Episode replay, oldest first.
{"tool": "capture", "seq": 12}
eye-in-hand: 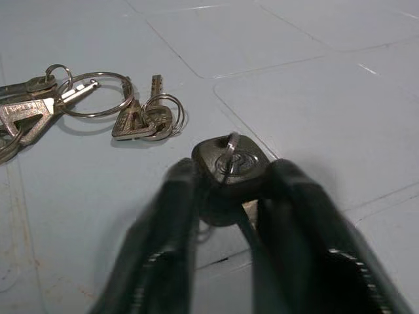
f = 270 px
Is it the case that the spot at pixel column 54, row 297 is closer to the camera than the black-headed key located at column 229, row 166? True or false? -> True.
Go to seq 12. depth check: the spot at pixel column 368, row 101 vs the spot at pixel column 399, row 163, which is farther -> spot at pixel column 368, row 101
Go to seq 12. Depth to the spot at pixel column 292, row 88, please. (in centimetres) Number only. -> 16.1
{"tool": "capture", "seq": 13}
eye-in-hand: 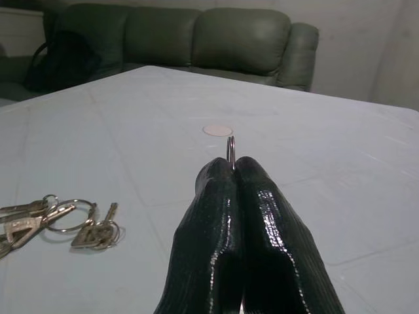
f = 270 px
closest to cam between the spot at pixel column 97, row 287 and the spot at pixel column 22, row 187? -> spot at pixel column 97, row 287
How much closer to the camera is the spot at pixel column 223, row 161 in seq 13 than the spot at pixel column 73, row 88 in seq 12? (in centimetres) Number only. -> 5.4
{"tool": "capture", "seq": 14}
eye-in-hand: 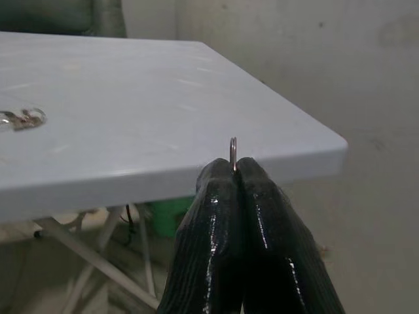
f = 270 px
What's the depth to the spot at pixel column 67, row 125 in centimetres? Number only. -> 32.7
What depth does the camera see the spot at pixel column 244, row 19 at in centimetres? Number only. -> 85.7
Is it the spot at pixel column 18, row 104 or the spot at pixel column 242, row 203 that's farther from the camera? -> spot at pixel column 18, row 104
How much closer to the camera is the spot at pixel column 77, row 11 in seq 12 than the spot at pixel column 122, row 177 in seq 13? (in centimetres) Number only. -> 7.5
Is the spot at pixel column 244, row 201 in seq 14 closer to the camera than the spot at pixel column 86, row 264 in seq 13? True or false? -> True.
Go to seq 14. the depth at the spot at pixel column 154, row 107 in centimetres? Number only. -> 39.0
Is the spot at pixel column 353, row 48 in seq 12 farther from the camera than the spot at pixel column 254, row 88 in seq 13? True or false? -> False.
